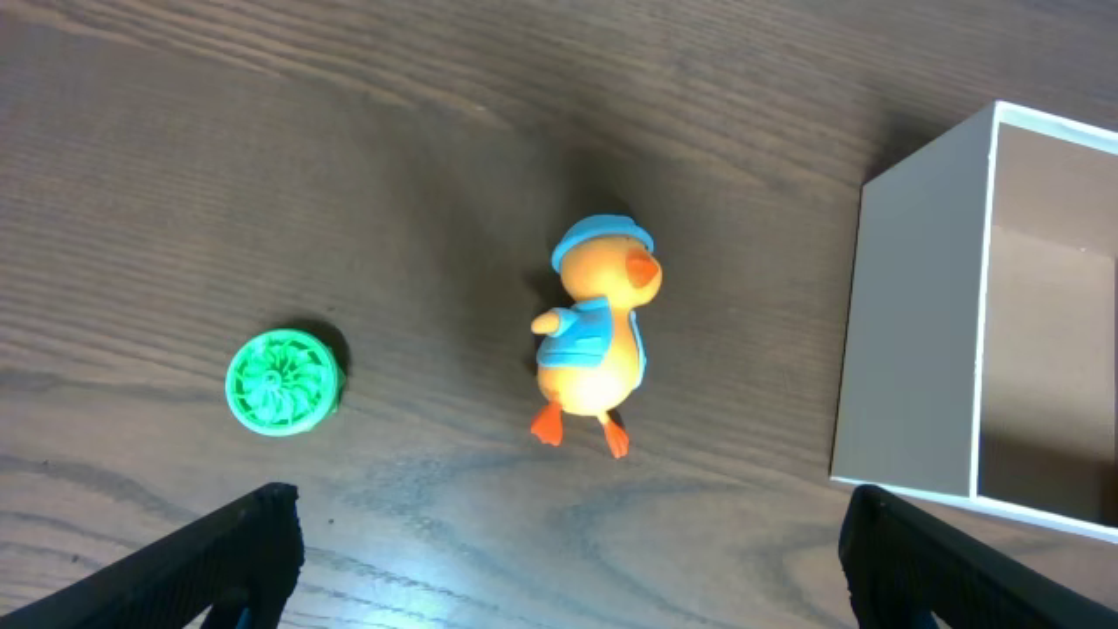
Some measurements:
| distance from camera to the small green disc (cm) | 28 |
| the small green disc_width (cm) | 5 |
